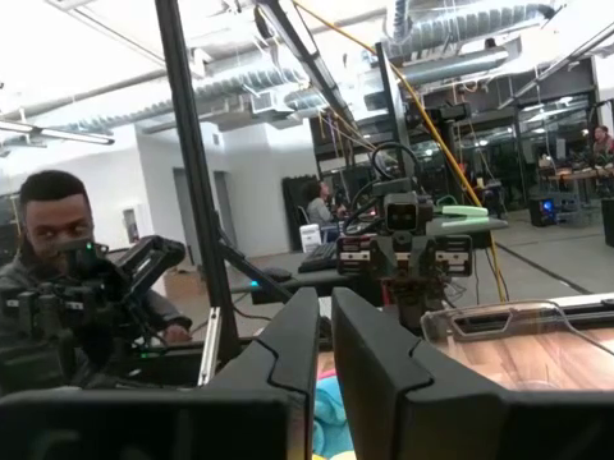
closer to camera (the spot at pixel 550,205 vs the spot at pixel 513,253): The spot at pixel 513,253
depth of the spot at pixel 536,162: 5.0m
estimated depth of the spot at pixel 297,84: 5.1m
